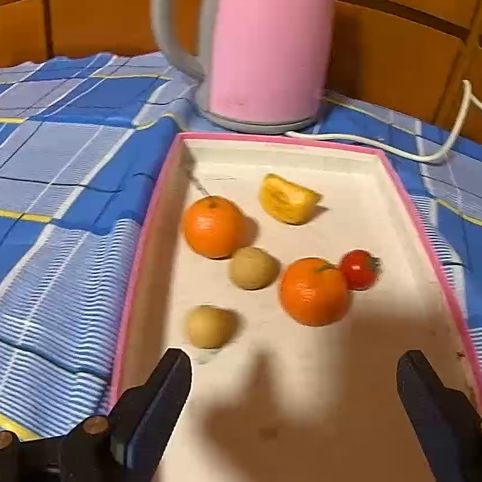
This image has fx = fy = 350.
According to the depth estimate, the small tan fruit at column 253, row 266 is 8in from the camera.
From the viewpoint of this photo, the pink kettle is 12in away.
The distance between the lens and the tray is 6in.
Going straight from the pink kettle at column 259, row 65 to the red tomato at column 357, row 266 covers 9in.
